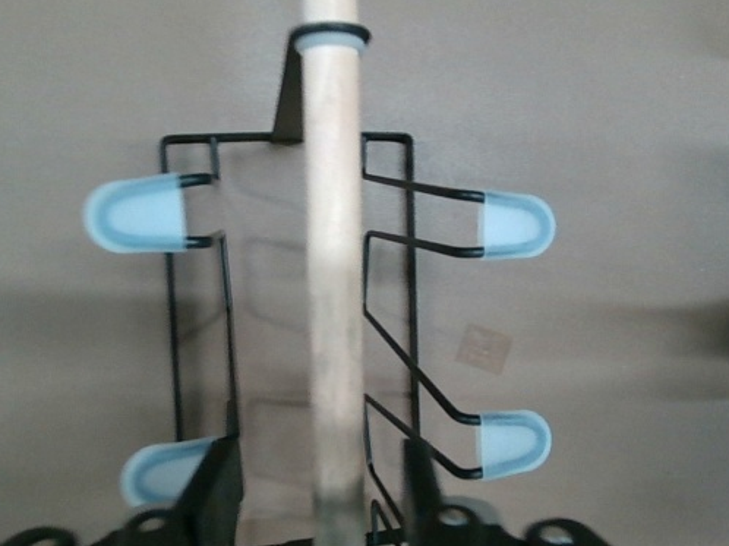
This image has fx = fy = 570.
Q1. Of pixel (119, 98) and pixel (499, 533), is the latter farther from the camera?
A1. no

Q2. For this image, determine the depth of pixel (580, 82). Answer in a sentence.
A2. I'd estimate 339 mm.

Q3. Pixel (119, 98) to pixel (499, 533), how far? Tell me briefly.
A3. About 276 mm, straight-line.

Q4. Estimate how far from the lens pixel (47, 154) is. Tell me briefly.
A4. 289 mm from the camera.

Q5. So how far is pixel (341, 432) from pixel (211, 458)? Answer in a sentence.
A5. I get 35 mm.

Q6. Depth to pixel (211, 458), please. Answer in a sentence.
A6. It's roughly 149 mm from the lens.

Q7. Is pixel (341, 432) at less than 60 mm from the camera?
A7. no

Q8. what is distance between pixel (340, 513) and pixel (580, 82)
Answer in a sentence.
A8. The distance is about 292 mm.

